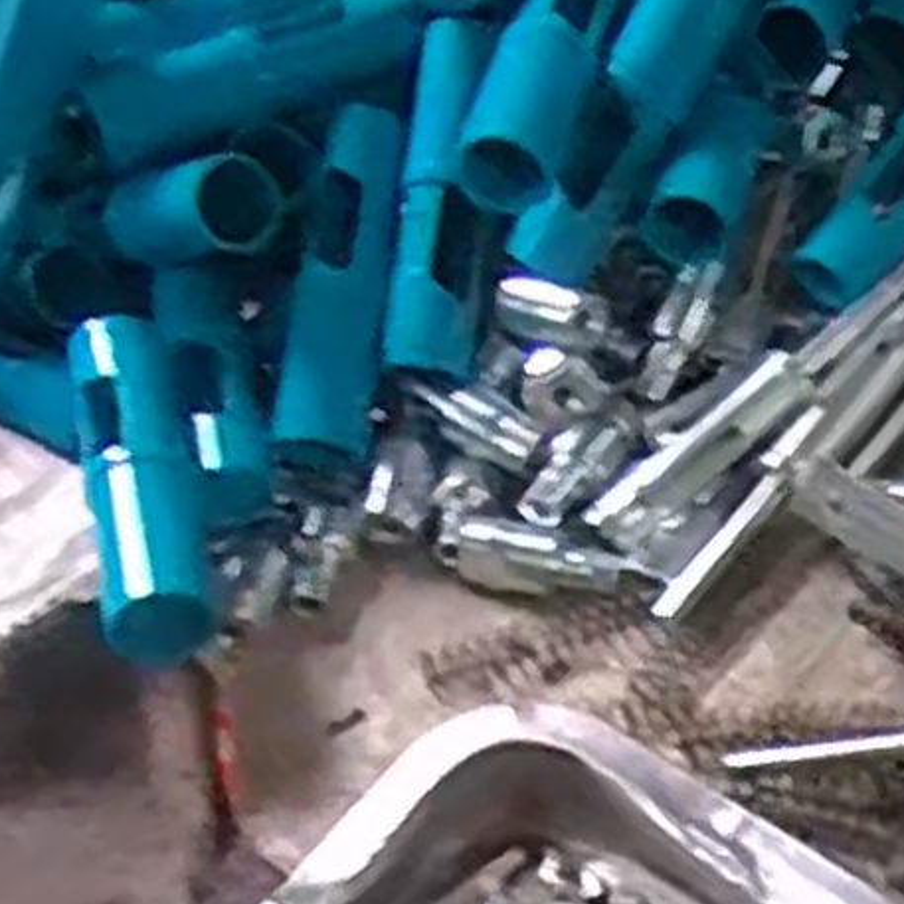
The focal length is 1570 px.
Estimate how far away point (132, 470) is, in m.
0.454
